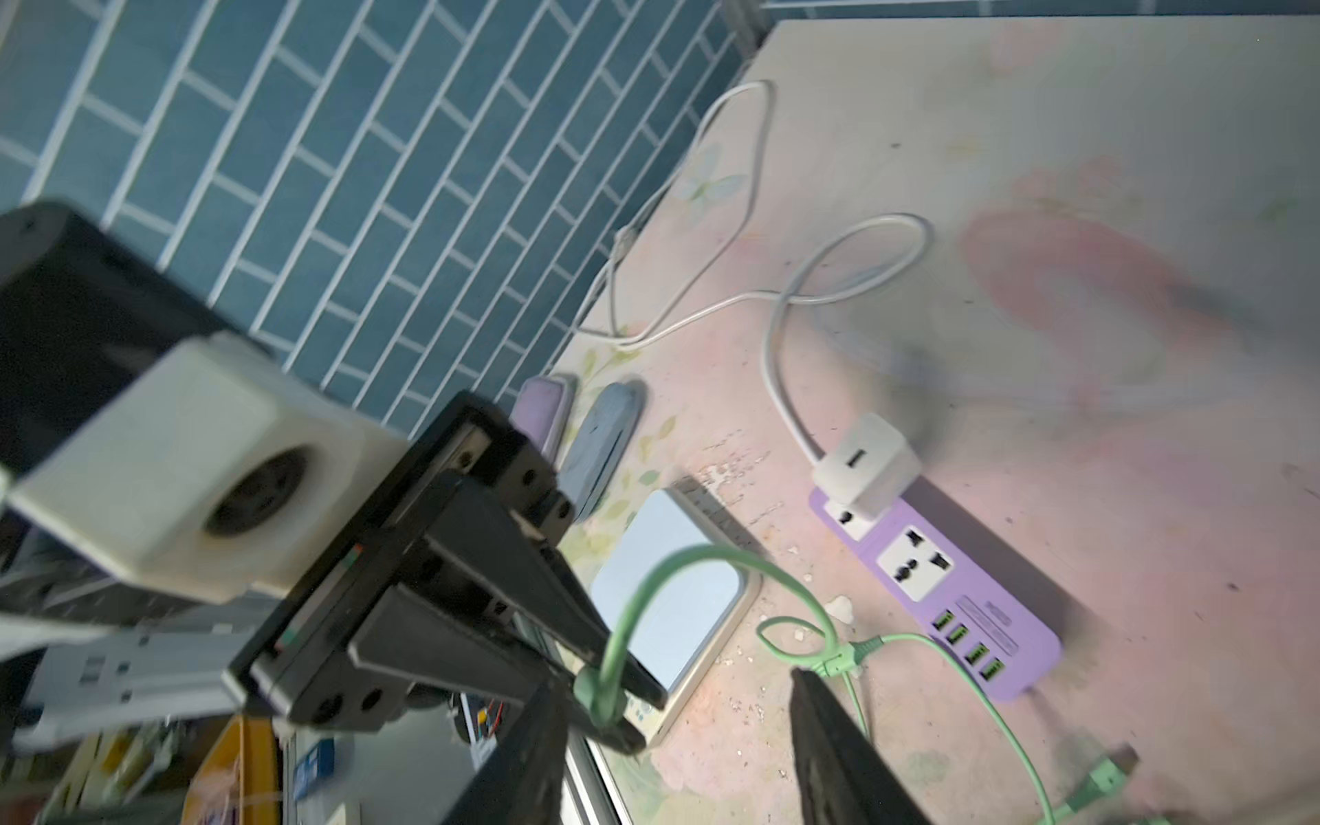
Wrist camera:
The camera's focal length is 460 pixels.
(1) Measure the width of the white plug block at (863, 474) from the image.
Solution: 5.4 centimeters
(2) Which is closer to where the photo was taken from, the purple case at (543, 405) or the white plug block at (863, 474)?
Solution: the white plug block
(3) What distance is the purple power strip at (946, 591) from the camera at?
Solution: 28.4 centimeters
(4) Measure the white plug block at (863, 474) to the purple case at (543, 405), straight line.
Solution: 43.1 centimeters
